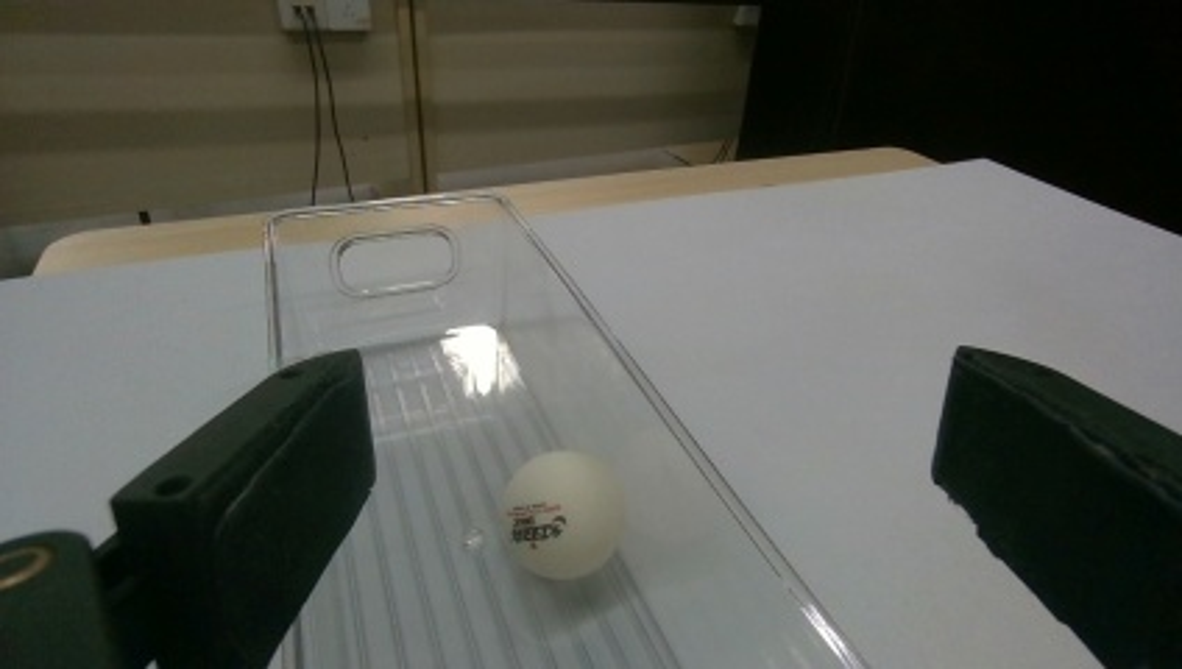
**Question:** In the real world, how wide is the ball, in centimetres? Roughly is fine. Digits only.
**Answer:** 4

**Question:** Is the handle cut-out or the ball the nearer one?
**Answer:** ball

